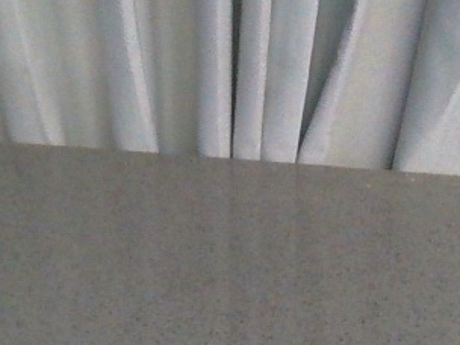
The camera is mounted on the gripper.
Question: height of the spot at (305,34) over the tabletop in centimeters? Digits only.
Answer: 14.8

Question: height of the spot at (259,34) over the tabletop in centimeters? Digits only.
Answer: 14.5

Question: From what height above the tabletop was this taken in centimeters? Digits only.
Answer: 30.6

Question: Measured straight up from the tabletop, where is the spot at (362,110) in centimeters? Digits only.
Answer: 6.4

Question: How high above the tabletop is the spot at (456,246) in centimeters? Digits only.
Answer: 0.0

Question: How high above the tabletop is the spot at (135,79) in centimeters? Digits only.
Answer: 8.7

